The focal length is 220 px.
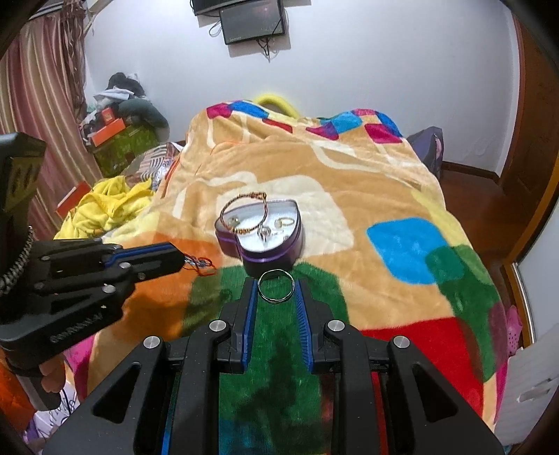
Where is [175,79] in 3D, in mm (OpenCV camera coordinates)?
(-744, -1166, 1235)

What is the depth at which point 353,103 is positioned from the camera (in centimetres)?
119.6

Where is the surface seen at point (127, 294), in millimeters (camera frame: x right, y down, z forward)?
(-77, 33, 92)

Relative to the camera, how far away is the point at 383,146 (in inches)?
22.01

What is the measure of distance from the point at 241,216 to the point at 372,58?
1421 mm

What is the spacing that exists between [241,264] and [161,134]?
190.2 centimetres

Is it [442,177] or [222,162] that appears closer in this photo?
[222,162]

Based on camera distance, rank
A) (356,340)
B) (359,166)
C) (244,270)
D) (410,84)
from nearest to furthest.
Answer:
(356,340) < (244,270) < (359,166) < (410,84)

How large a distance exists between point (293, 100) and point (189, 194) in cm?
128.5

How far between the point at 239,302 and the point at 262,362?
0.086 metres

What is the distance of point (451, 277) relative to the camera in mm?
166

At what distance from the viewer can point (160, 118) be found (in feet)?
4.693

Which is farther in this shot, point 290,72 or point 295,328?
point 290,72

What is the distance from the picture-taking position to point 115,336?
5.83 inches

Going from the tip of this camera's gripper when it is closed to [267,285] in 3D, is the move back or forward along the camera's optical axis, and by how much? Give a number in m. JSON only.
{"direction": "forward", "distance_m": 0.073}

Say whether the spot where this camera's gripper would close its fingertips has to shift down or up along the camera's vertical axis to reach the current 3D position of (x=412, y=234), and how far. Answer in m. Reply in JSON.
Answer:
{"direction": "up", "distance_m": 0.033}

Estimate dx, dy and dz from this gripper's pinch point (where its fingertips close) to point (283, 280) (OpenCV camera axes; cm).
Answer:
(0.9, 1.1, 7.6)

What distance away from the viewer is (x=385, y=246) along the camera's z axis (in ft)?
0.699

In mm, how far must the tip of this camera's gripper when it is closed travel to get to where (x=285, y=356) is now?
64

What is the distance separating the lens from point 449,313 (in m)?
0.134

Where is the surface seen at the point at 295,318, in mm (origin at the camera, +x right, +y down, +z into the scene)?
(19, 73, 171)

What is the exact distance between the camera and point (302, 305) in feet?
0.306

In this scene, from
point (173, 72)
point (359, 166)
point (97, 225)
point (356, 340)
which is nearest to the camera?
point (356, 340)

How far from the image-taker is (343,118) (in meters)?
0.668

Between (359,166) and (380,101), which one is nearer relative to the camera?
(359,166)

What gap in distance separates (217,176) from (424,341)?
0.387m

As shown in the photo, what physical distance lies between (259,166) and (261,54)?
4.120ft
